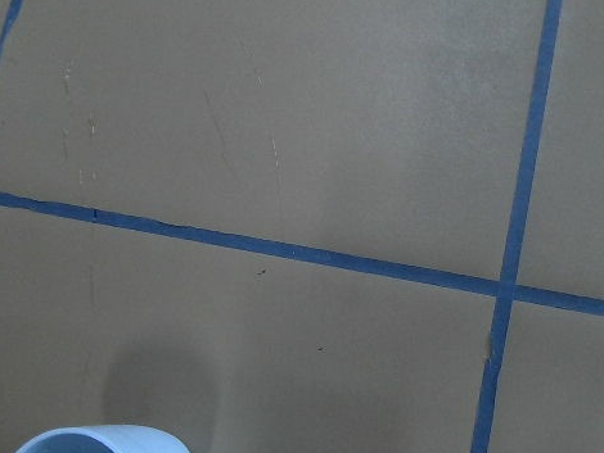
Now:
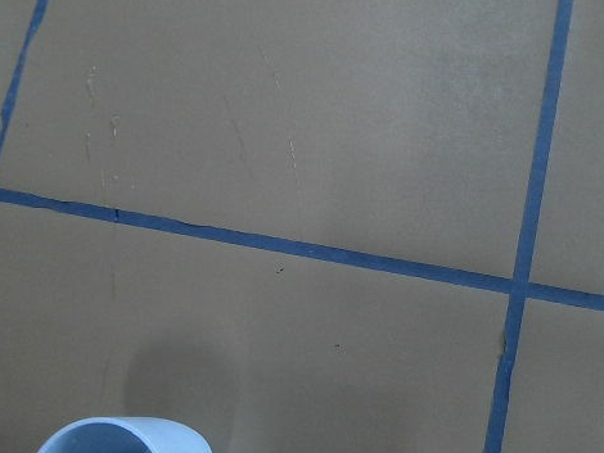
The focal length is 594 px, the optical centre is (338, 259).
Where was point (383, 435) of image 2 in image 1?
[367, 441]
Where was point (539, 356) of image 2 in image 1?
[526, 360]
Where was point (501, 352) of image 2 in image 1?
[488, 356]
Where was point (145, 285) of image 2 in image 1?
[124, 287]
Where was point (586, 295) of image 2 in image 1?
[575, 298]
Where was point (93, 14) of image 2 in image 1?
[70, 8]
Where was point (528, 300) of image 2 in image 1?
[515, 303]
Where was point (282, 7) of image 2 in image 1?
[264, 0]
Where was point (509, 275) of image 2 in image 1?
[496, 277]
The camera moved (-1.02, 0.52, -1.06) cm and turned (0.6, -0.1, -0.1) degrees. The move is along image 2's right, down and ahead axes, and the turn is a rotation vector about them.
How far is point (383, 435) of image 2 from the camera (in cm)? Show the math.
In image 1: (367, 441)
Lens distortion: small
With the camera's turn undone = (367, 441) rotated by (-0.6, 0.1, 0.1) degrees = (368, 448)
Disparity in x = 368 - 383 = -15 px
Pixels from centre = 368 - 338 = 30 px
Depth = (focal length · move right - pixels from centre · move ahead) / disparity = (594 · (-1.02) - 30 · (-1.06)) / (-15) = (-605.88 - (-31.8)) / (-15) = -574.08 / (-15) = 38.3 cm
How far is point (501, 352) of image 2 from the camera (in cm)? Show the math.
In image 1: (488, 356)
Lens distortion: small
With the camera's turn undone = (488, 356) rotated by (-0.6, 0.1, 0.1) degrees = (489, 363)
Disparity in x = 489 - 501 = -12 px
Pixels from centre = 489 - 338 = 151 px
Depth = (focal length · move right - pixels from centre · move ahead) / disparity = (594 · (-1.02) - 151 · (-1.06)) / (-12) = (-605.88 - (-160.06)) / (-12) = -445.82 / (-12) = 37.2 cm
